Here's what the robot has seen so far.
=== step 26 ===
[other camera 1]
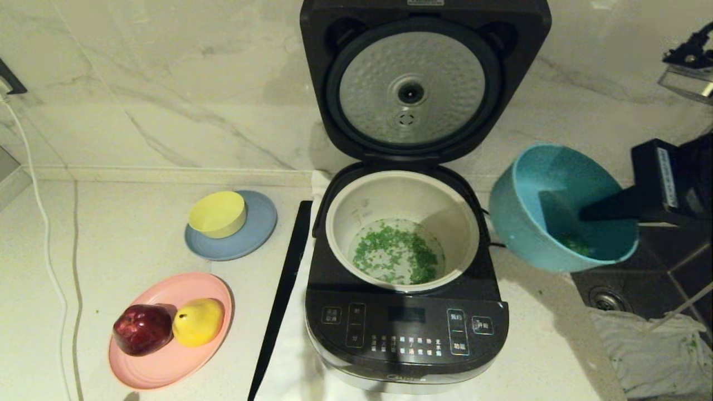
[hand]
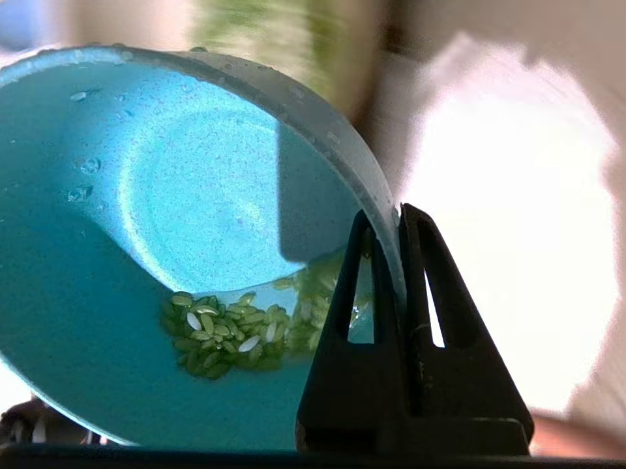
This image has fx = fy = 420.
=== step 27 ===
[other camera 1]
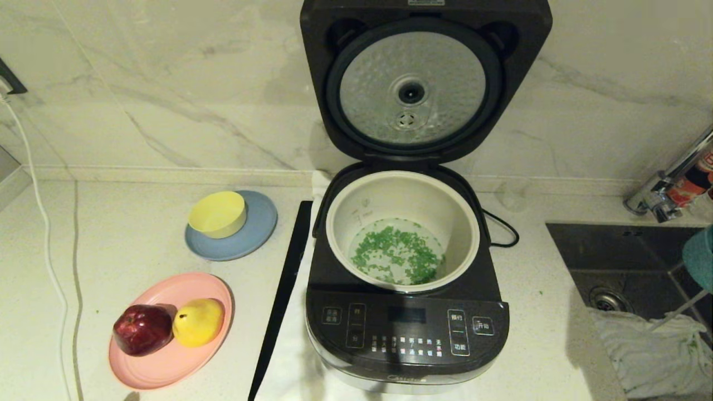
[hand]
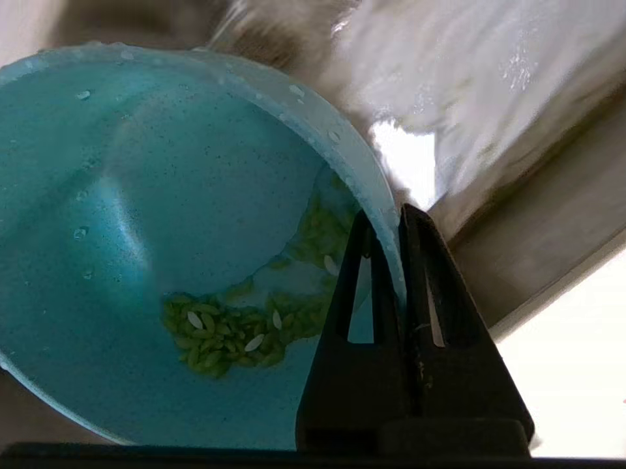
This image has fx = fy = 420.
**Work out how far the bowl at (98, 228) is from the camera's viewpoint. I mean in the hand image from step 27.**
approximately 6.7 in

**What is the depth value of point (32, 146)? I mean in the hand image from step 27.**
approximately 5.3 in

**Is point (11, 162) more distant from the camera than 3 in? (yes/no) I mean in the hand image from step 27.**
yes

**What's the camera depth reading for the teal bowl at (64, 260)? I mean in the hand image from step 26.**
approximately 6.7 in

